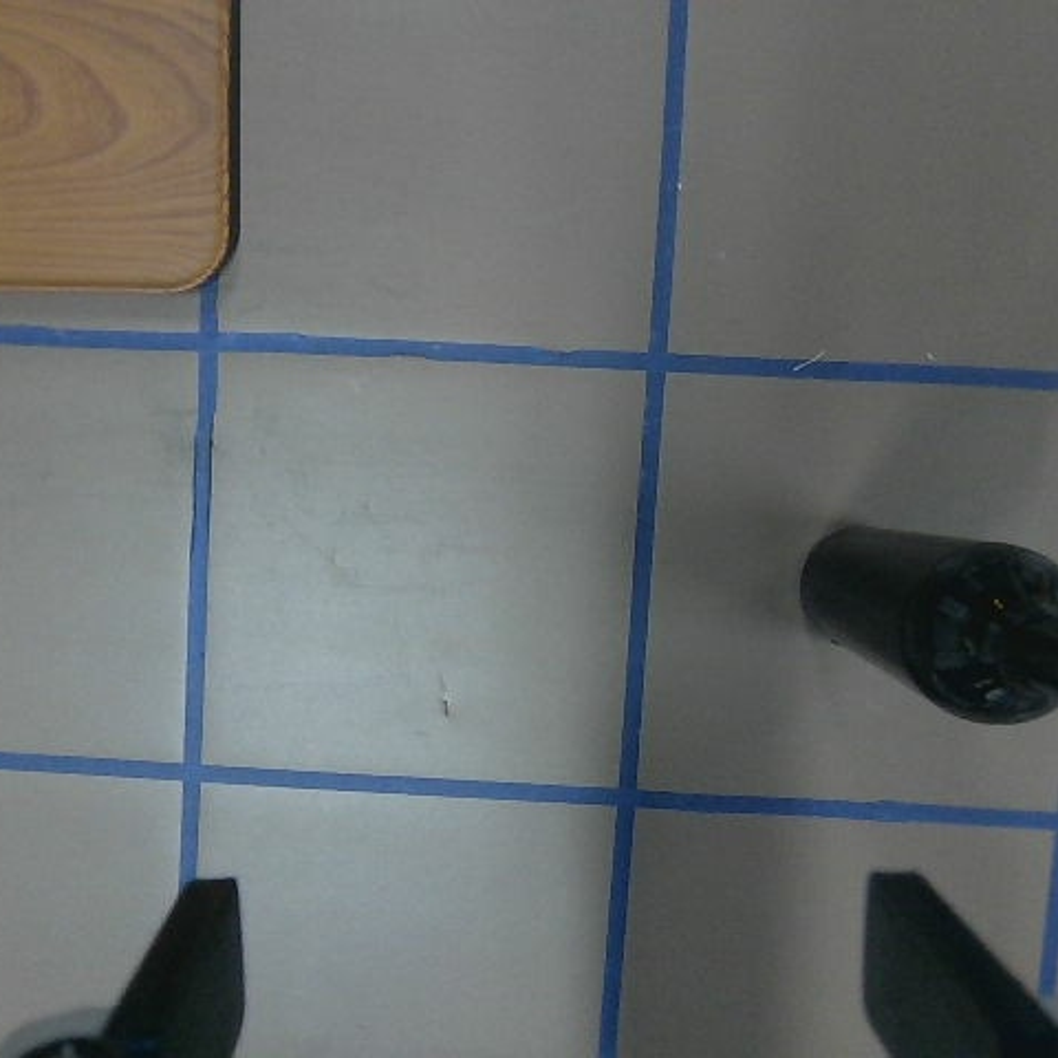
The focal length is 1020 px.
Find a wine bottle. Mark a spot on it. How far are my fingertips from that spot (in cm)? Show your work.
Where the fingertips would meet: pixel (545, 898), depth ≈ 16.0 cm
Wine bottle: pixel (981, 627), depth ≈ 38.3 cm
Forward = object depth - fingertip depth = 38.3 - 16.0 = 22.3 cm
Right of the fingertips ≈ 18.0 cm
Down from the fingertips ≈ -2.1 cm
Distance = √(forward² + right² + down²) = √(22.3² + 18.0² + (-2.1)²) = 28.7 cm
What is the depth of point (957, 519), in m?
0.547
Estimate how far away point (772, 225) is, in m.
0.538
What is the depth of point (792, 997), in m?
0.568
